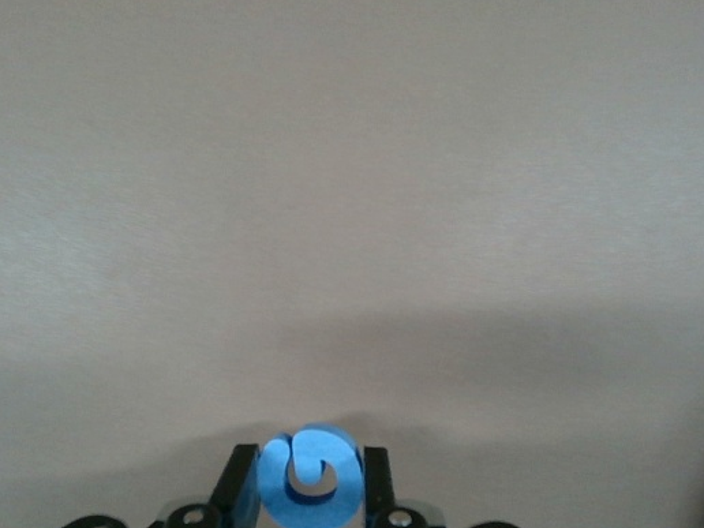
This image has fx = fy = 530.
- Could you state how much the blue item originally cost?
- The purchase price of the blue item cannot be determined from the photo.
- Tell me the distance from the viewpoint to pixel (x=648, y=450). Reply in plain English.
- The z-distance from the camera to pixel (x=648, y=450) is 20.2 cm.
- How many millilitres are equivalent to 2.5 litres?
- A volume of 2.5 litres is equivalent to 2500 millilitres.
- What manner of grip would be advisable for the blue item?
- A gentle, steady grip on its outer sides.
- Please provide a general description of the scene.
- A blue, curled piece resembling a letter G is positioned between two black gripper fingers at the bottom of the view. Behind it is a plain greyish surface with soft shadows and faint patches of reflected light. No other distinct objects are visible.
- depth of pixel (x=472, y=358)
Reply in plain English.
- The z-distance from the camera to pixel (x=472, y=358) is 19.8 cm.
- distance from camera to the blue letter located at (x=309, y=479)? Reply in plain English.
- Relative to the camera, the blue letter located at (x=309, y=479) sits at a depth of 14.9 cm.
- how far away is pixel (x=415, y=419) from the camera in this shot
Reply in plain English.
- Along the camera's viewing axis, pixel (x=415, y=419) is 19.4 cm out.
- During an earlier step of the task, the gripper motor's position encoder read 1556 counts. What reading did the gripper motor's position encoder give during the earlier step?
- The encoder read 1556 counts.
